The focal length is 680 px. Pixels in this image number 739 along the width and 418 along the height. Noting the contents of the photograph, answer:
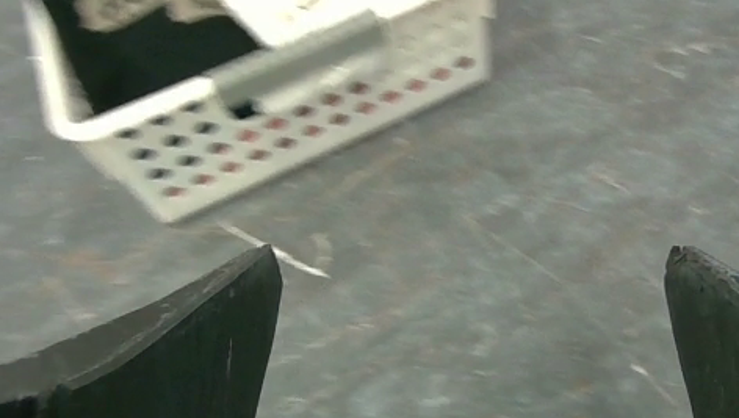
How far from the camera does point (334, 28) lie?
0.998 ft

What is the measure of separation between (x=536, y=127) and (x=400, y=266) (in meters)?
0.106

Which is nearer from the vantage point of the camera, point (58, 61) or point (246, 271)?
point (246, 271)

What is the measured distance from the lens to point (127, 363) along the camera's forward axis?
3.62 inches

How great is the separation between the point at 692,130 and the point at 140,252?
28.9cm

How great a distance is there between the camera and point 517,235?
0.316 m

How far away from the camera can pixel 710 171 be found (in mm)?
310

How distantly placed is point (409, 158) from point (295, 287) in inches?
3.50

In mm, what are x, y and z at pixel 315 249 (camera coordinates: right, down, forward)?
(-25, 19, 340)

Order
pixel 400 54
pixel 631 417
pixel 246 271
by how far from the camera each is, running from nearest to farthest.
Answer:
pixel 246 271, pixel 631 417, pixel 400 54

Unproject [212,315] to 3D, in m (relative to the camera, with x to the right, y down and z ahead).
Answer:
(-0.025, 0.017, 0.118)

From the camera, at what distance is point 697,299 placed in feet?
0.394

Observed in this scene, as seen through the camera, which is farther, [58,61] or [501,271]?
[58,61]

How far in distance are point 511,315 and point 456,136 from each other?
0.109 meters

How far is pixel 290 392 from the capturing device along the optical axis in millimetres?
299

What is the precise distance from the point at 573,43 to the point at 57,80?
0.871ft

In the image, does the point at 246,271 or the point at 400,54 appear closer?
the point at 246,271

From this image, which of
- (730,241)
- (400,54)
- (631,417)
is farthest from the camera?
(400,54)

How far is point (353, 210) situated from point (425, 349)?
86 mm

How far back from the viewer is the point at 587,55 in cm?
37.2

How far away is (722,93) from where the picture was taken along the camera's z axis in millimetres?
334

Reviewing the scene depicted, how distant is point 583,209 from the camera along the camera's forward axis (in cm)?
31.5

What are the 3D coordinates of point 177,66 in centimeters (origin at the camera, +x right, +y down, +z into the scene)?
(-9.1, -6.9, 34.3)
